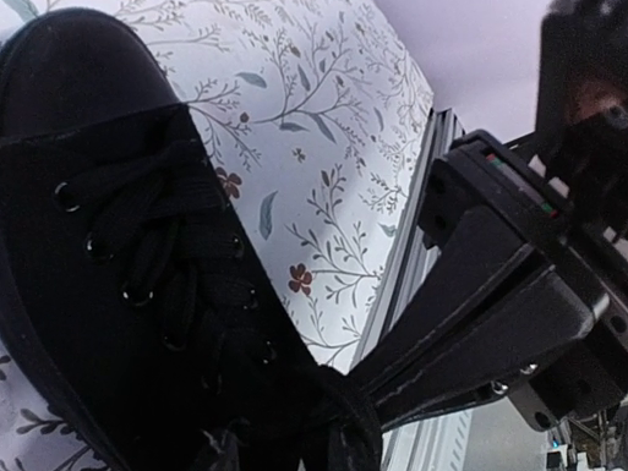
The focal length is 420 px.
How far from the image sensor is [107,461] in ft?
0.33

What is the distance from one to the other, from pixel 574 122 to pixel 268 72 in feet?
0.73

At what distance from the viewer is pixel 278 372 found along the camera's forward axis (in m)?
0.11

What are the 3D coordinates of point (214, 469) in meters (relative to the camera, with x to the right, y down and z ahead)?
(-0.018, 0.045, 0.070)

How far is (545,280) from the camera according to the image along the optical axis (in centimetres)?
9.9

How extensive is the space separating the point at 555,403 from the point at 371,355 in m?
0.08

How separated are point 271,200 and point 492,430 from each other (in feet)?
1.13

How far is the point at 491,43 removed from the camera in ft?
1.84

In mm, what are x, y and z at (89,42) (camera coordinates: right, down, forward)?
(-70, -61, 108)

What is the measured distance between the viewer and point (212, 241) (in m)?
0.11

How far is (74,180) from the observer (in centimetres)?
9.6

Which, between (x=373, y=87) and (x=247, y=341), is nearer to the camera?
(x=247, y=341)

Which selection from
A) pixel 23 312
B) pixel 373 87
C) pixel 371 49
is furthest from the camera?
pixel 371 49

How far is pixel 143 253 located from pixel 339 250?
0.540 feet

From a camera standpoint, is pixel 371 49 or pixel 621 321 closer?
pixel 621 321

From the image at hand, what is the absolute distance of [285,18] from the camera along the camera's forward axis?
0.30 meters

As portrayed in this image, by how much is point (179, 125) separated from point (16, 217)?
0.06 metres

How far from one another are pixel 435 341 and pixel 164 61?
178mm

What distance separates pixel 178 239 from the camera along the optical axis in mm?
110

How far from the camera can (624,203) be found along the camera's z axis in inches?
2.73

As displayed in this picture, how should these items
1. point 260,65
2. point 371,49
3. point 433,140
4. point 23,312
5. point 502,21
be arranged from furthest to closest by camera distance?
point 502,21
point 433,140
point 371,49
point 260,65
point 23,312

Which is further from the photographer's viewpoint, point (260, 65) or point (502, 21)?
point (502, 21)

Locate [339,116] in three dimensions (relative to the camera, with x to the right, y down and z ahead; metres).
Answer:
(0.020, -0.091, 0.314)
